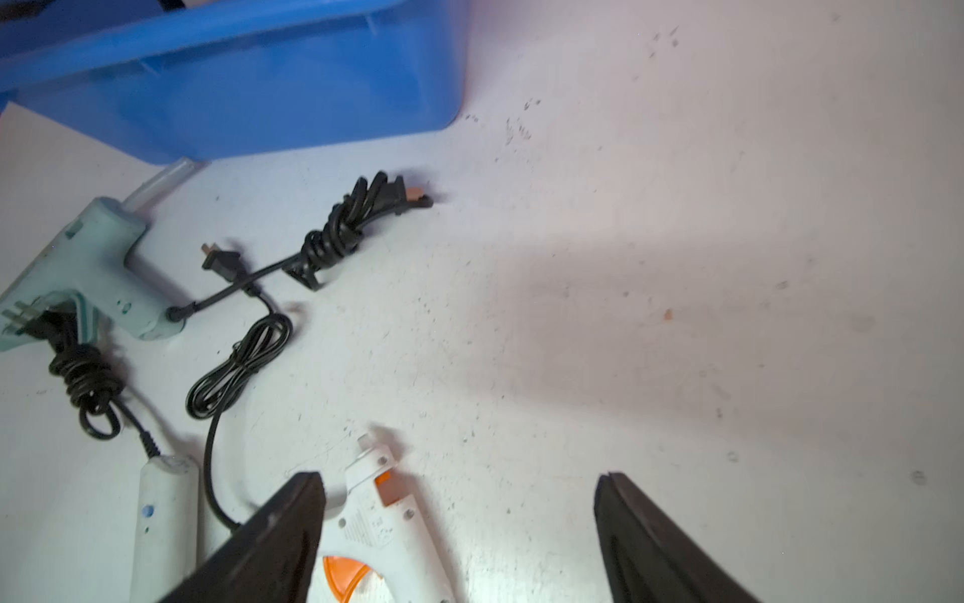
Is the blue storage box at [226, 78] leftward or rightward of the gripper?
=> Left.
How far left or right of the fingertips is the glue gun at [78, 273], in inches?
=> 13.5 in left.
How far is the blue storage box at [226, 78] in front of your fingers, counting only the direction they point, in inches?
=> 7.9 in.
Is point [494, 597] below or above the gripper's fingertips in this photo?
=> Below.
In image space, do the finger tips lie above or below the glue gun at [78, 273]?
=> Below.
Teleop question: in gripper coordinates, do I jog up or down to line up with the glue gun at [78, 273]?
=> Down.
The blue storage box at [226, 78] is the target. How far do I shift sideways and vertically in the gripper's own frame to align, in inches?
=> 6.4 in left, 4.4 in up.
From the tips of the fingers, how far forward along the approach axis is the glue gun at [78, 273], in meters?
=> 0.209 m.
